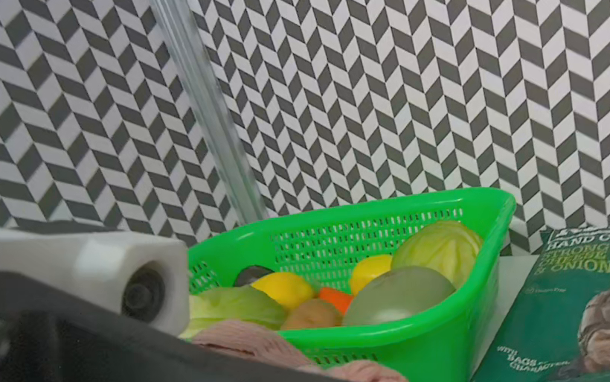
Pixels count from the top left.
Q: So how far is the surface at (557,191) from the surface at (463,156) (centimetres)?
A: 11.6 centimetres
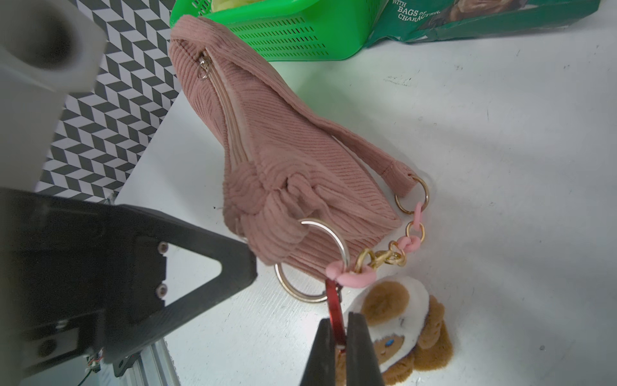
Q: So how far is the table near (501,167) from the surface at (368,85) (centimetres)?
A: 15.0 centimetres
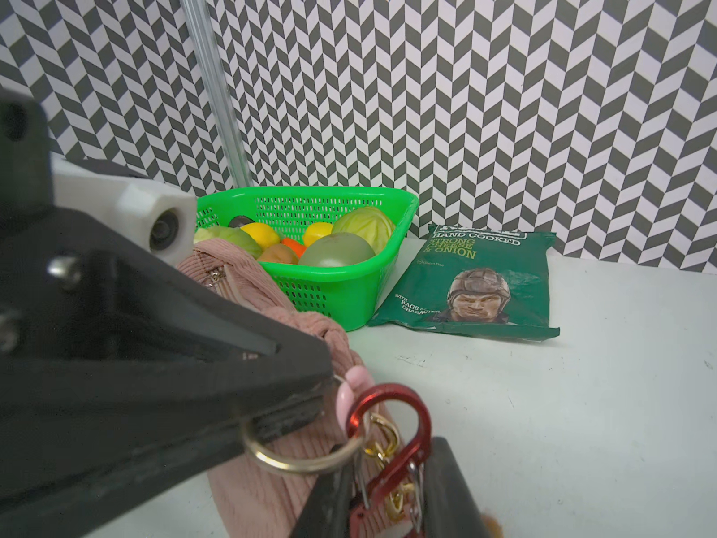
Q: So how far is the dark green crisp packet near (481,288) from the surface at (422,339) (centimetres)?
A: 8.9 centimetres
